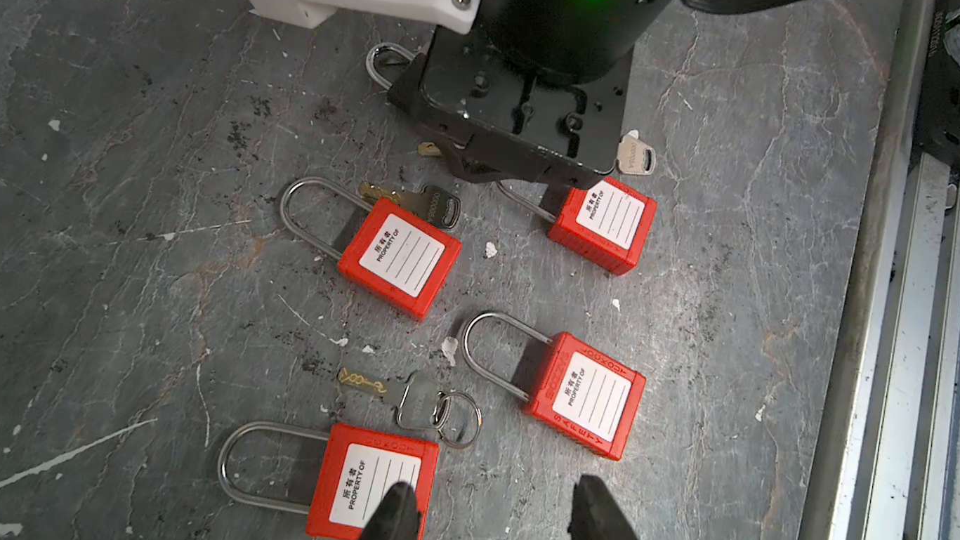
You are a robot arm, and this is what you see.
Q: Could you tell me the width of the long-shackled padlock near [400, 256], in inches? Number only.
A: 1.5
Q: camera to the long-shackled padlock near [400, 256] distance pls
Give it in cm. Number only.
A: 21.8
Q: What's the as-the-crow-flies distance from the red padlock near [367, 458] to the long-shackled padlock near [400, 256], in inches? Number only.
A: 3.2
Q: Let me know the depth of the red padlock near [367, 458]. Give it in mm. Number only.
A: 191
